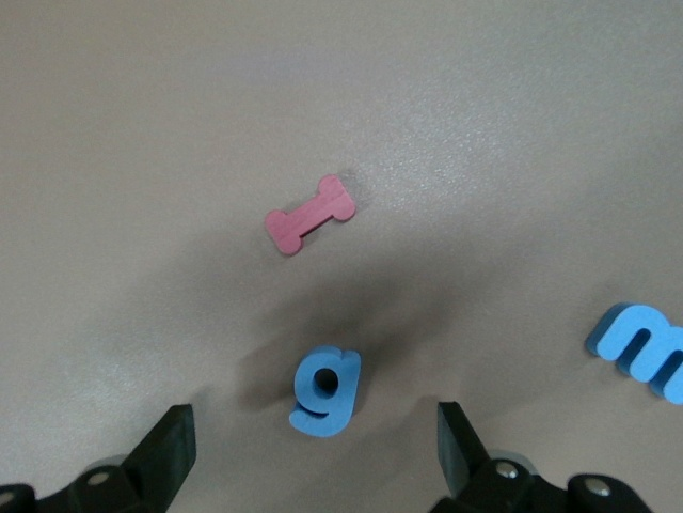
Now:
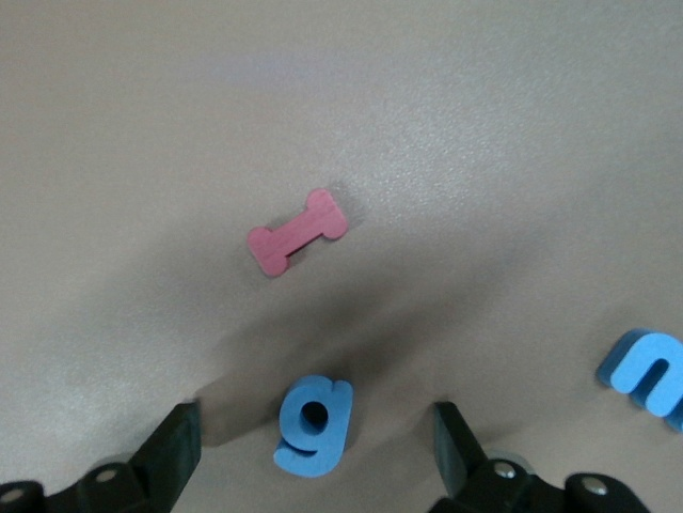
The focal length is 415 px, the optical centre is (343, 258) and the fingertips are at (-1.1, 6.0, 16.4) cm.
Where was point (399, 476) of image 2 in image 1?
[403, 449]
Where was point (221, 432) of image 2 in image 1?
[241, 397]
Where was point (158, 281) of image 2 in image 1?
[183, 261]
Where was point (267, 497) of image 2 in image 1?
[283, 457]
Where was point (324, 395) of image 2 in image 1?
[335, 363]
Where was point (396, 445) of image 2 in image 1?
[400, 421]
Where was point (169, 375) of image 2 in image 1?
[195, 346]
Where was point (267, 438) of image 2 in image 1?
[283, 403]
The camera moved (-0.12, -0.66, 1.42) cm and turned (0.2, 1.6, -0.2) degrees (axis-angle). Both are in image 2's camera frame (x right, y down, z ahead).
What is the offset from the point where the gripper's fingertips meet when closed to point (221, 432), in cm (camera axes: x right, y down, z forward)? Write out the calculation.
Match in image 1: (241, 397)
Lens distortion: small
Without the rotation = (241, 397) rotated by (-0.2, -1.6, 0.2) degrees = (228, 399)
Disparity in y = 399 − 432 = -33 px
Pixels from centre = 399 − 258 = 141 px
Depth = (focal length × move down − pixels from centre × move ahead) ÷ disparity = (415 × (-0.66) − 141 × 1.42) ÷ (-33) = (-273.9 − 200.22) ÷ (-33) = -474.12 ÷ (-33) = 14.4 cm
Right of the camera = (x − centre x) × depth ÷ focal length = (221 − 343) × 14.4 ÷ 415 = -4.2 cm
Down from the camera = (y − centre y) × depth ÷ focal length = (432 − 258) × 14.4 ÷ 415 = 6.0 cm
From the fingertips = (right, down, depth) − fingertips = (-4.2, 6.0, 14.4) − (-1.1, 6.0, 16.4) = (-3.1, 0.0, -2.0) cm
Is that point where the fingertips would close? maybe
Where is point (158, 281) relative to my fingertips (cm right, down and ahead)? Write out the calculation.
Match in image 1: (183, 261)
Lens distortion: small
Without the rotation = (183, 261) rotated by (-0.2, -1.6, 0.2) degrees = (170, 262)
Disparity in y = 262 − 281 = -19 px
Pixels from centre = 262 − 258 = 4 px
Depth = (focal length × move down − pixels from centre × move ahead) ÷ disparity = (415 × (-0.66) − 4 × 1.42) ÷ (-19) = (-273.9 − 5.68) ÷ (-19) = -279.58 ÷ (-19) = 14.7 cm
Right of the camera = (x − centre x) × depth ÷ focal length = (158 − 343) × 14.7 ÷ 415 = -6.6 cm
Down from the camera = (y − centre y) × depth ÷ focal length = (281 − 258) × 14.7 ÷ 415 = 0.8 cm
From the fingertips = (right, down, depth) − fingertips = (-6.6, 0.8, 14.7) − (-1.1, 6.0, 16.4) = (-5.5, -5.2, -1.7) cm
Is that point where the fingertips would close? no
